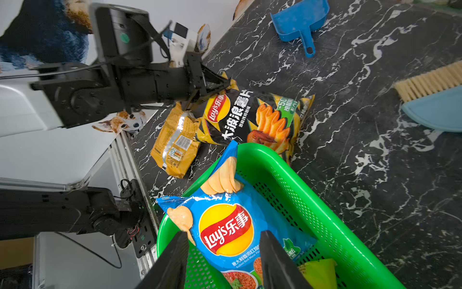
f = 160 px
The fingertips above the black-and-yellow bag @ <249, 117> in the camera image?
no
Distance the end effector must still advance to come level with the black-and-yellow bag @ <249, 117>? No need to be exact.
10 inches
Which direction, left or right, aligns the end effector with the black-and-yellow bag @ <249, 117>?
right
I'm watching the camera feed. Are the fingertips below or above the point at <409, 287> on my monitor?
above
